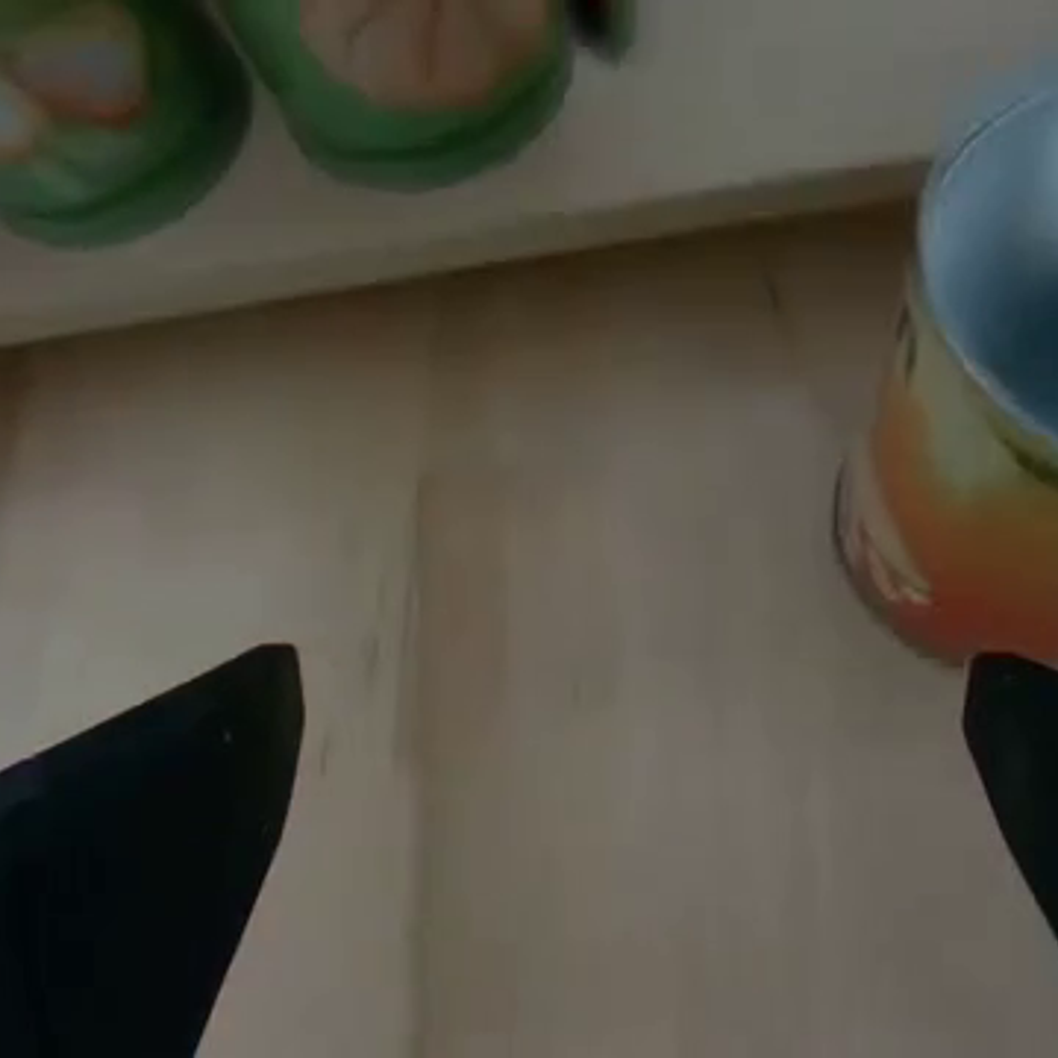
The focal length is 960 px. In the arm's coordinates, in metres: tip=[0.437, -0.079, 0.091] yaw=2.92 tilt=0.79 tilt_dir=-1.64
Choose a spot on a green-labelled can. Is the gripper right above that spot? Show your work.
Green-labelled can: pixel (418, 83)
Spot straight below the gripper: (690, 823)
Offset right in the picture ≈ -0.042 m
Offset up in the picture ≈ 0.127 m
Picture right, in the arm's axes = (cos(yaw), sin(yaw)) = (cos(2.92), sin(2.92)) = (-0.976, 0.220)
Picture up, in the arm's axes = (-sin(yaw), cos(yaw)) = (-0.220, -0.976)
Move = offset right × picture right + offset up × picture up = -0.042 × (-0.976, 0.220) + 0.127 × (-0.220, -0.976) = (0.013, -0.133) m
Target = tip + move = (0.437, -0.079) + (0.013, -0.133) = (0.450, -0.212) m
Distance to move = √(0.013² + (-0.133)²) = 0.134 m
Lined up (within 0.02 m)? 0.134 ≥ 0.02, so no
